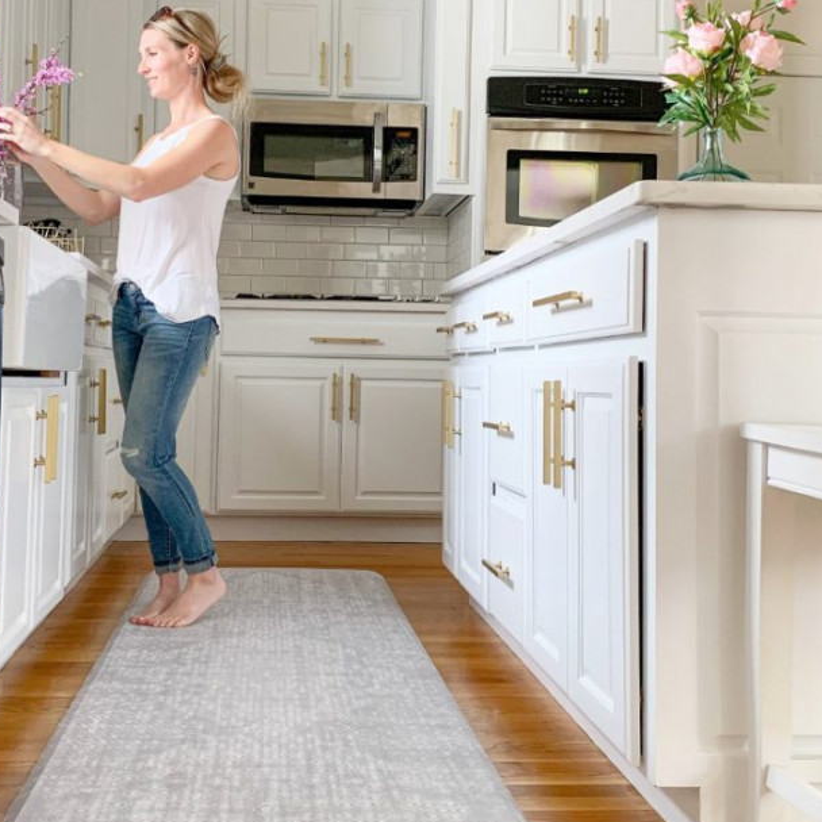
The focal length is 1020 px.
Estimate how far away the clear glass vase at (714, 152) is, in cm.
175.2
